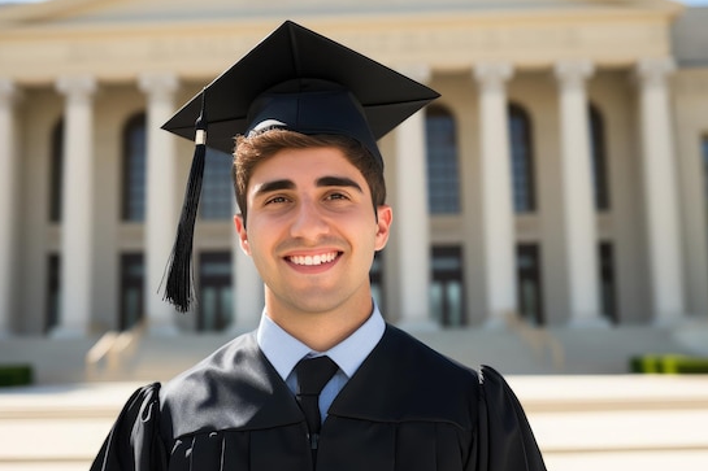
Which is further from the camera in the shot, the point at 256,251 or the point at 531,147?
the point at 531,147

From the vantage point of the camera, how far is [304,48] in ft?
8.96

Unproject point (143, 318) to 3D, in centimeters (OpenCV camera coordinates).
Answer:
(-846, 334, 3167)

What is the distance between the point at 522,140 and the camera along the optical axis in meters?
33.5

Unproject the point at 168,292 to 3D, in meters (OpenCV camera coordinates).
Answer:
(-0.67, 0.20, 2.82)

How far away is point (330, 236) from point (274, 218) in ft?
0.58

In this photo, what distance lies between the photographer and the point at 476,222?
32.5m

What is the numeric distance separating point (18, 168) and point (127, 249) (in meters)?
5.41

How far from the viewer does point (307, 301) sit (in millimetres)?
2272

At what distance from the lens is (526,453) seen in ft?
7.64

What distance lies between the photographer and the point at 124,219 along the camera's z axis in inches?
1305

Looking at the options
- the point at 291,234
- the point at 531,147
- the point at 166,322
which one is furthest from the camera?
the point at 531,147

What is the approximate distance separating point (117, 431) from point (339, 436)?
2.48 ft

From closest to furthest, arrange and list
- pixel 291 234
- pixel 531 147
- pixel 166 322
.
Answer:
1. pixel 291 234
2. pixel 166 322
3. pixel 531 147

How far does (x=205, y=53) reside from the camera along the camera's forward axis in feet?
96.2

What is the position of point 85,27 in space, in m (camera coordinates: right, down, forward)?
(-10.07, -7.78, 29.34)

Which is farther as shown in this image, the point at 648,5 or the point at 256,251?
the point at 648,5

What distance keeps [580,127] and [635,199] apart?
5.26 metres

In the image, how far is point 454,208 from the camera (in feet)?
108

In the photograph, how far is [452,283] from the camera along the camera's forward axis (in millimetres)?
32584

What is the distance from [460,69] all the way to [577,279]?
8878 millimetres

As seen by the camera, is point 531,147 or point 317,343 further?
point 531,147

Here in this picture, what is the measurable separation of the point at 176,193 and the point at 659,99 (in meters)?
18.8
